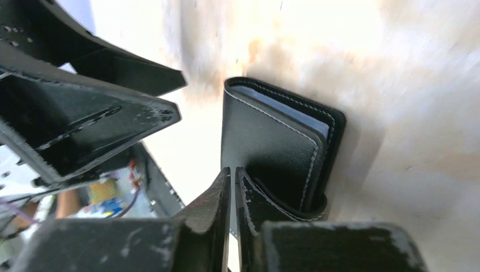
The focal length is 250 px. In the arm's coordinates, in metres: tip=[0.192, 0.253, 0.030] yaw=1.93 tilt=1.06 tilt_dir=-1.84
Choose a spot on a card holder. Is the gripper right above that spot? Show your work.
Card holder: at (282, 130)
Spot straight below the gripper: (260, 163)
Gap right in the picture ≈ 0.037 m
Gap up in the picture ≈ 0.035 m
Picture right, in the arm's axes = (cos(yaw), sin(yaw)) = (cos(1.93), sin(1.93)) = (-0.352, 0.936)
Picture up, in the arm's axes = (-sin(yaw), cos(yaw)) = (-0.936, -0.352)
Move = gap right * picture right + gap up * picture up = 0.037 * (-0.352, 0.936) + 0.035 * (-0.936, -0.352) = (-0.046, 0.022) m
New position = tip + move = (0.192, 0.253) + (-0.046, 0.022) = (0.146, 0.275) m
Length of the move = sqrt((-0.046)^2 + 0.022^2) = 0.051 m
Lined up (within 0.02 m)? 0.051 >= 0.02, so no
